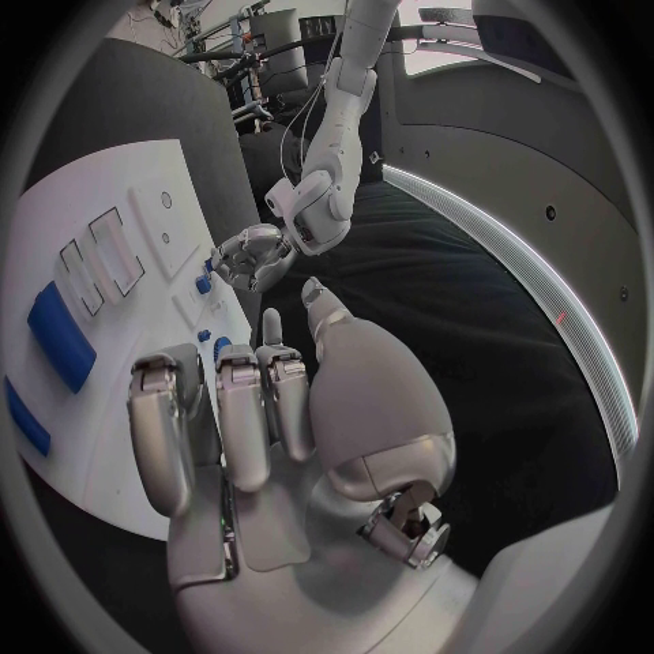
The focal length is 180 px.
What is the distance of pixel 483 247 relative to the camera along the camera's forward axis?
1.103m

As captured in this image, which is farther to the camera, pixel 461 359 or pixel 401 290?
pixel 401 290

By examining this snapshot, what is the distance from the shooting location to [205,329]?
0.882 ft

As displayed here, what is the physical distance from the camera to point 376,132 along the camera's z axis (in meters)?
2.206

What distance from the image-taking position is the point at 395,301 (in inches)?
36.11

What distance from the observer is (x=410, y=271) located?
106.0cm

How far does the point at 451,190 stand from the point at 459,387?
1.625m

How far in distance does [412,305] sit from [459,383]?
40.4cm

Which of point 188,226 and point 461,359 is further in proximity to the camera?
point 461,359

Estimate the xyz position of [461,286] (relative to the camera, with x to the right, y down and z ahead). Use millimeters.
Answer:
(823, -187, 897)

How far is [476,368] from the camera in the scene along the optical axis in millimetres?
593

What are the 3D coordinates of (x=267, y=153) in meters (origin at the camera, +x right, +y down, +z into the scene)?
(-0.397, -1.015, 1.089)

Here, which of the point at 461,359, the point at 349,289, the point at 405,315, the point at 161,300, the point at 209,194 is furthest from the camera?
the point at 349,289

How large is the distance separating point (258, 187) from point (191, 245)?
4.058 ft

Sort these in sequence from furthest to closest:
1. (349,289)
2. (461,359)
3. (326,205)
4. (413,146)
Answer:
(413,146) > (349,289) > (461,359) > (326,205)

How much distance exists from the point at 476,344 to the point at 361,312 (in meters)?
0.569

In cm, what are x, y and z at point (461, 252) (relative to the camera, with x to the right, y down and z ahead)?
(104.3, -44.2, 110.6)

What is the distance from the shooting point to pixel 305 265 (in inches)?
50.63

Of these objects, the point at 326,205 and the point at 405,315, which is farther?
the point at 405,315

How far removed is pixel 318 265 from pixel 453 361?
0.966 metres

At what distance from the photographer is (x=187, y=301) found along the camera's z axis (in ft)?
0.737

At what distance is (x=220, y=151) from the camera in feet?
1.265

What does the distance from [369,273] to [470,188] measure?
1200mm
